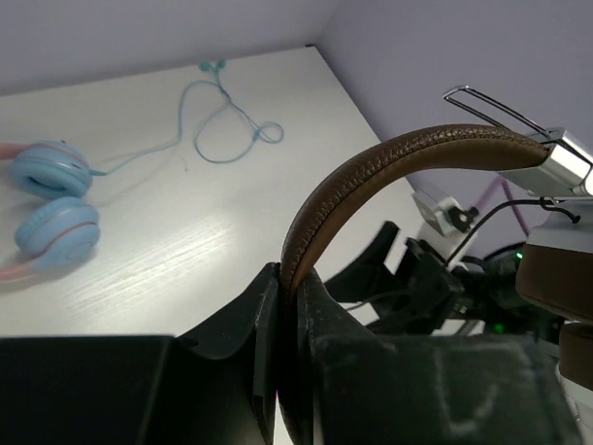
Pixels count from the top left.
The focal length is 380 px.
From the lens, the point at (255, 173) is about 676 millimeters away.
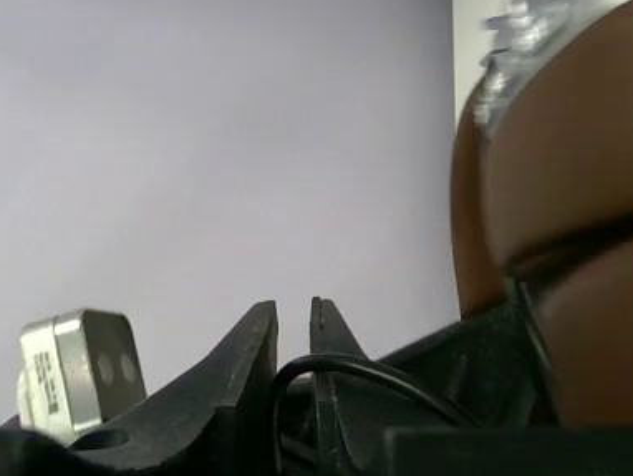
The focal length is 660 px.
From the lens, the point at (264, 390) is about 120 millimeters away.
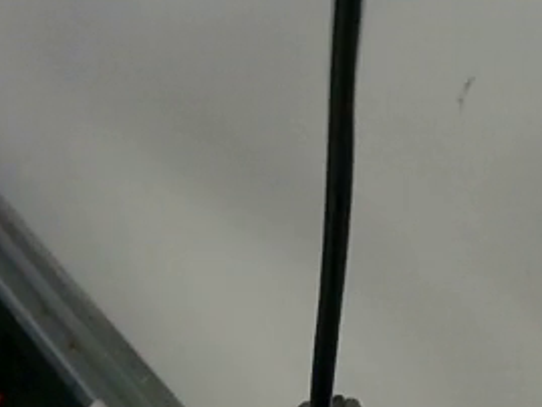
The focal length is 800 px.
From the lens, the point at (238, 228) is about 374 millimeters away.
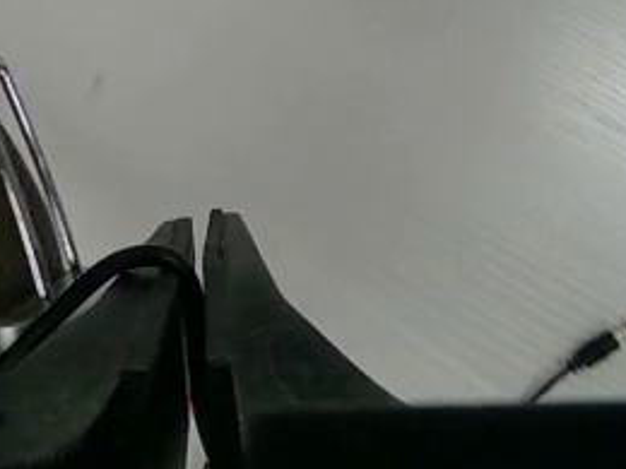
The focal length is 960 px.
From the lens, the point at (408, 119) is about 383 millimeters away.
